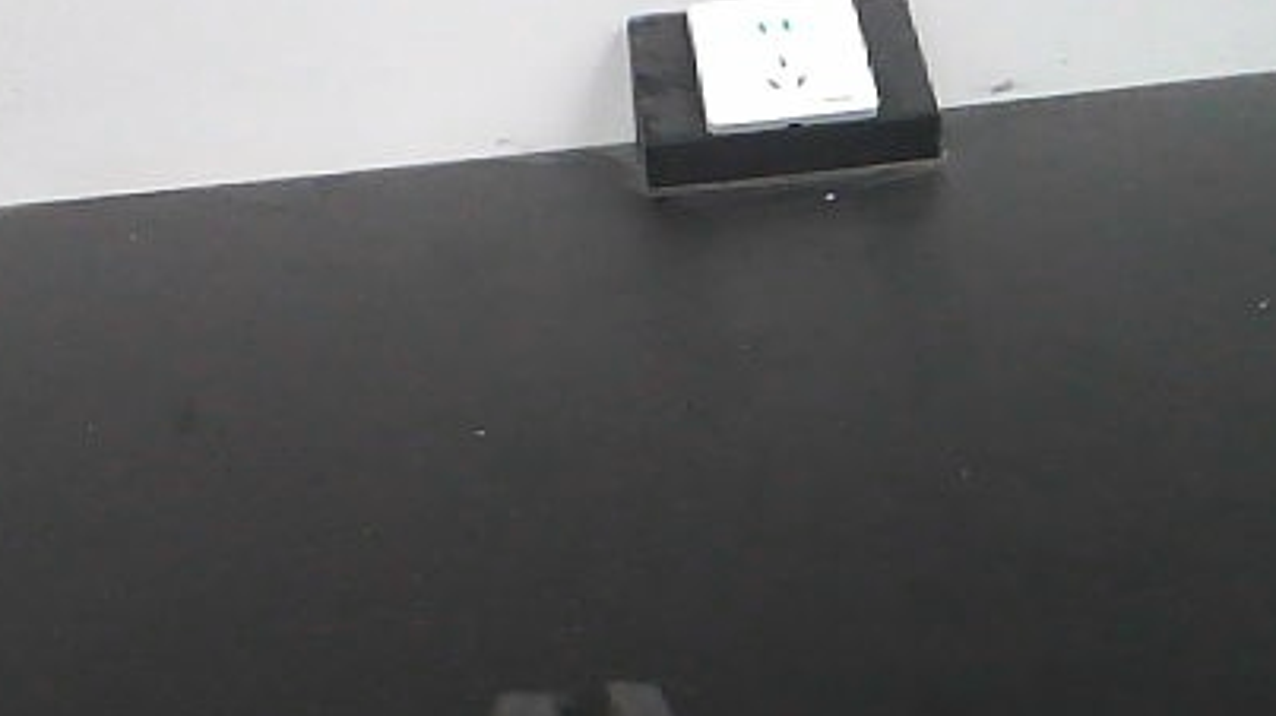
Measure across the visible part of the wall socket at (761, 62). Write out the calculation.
Physical size ≈ 8.8 cm
Opposite edges: (696, 70), (866, 51)
Apparent size = √((866 - 696)² + (70 - 51)²) = 171 px
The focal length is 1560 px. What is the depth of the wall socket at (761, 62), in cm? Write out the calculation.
Depth = focal length × physical size / apparent size = 1560 × 8.8 / 171 = 80.3 cm
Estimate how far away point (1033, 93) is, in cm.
87.3
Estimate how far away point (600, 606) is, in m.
0.445
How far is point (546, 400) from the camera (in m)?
0.573
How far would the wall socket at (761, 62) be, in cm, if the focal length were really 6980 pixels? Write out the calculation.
Depth = focal length × physical size / apparent size = 6980 × 8.8 / 171 = 359.2 cm
